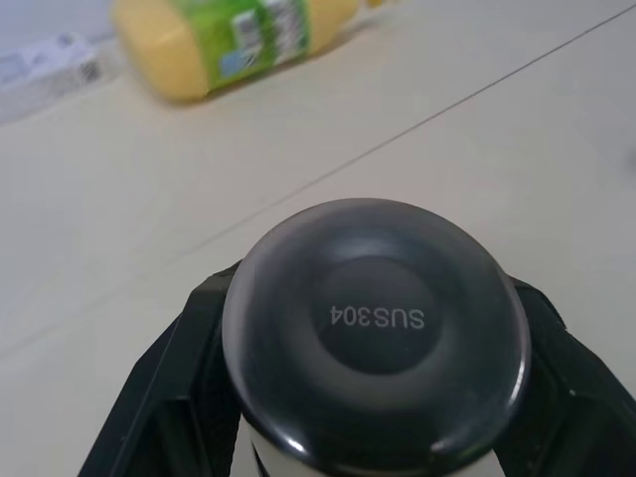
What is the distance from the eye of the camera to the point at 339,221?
2.83 inches

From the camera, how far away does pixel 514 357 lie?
5.9 centimetres

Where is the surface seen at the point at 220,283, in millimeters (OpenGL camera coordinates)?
(-19, -9, -77)

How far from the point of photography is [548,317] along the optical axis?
0.066 m

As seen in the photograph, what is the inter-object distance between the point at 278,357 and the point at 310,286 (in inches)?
0.49

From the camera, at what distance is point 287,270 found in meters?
0.066

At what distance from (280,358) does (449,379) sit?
0.025 metres

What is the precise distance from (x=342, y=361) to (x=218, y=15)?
0.332 m

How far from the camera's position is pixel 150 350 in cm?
6.2

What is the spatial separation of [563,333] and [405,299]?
2.6 centimetres

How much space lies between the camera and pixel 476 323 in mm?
61

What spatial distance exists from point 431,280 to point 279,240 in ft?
0.089

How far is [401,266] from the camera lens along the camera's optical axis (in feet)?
0.218

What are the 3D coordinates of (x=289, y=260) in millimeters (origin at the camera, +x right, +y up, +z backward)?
(-5, -4, -67)

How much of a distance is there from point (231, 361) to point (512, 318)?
0.045 meters

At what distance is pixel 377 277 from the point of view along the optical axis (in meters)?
0.066

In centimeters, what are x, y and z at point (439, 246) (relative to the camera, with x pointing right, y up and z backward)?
(2.1, -0.1, -6.8)

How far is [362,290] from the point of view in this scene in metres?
0.065
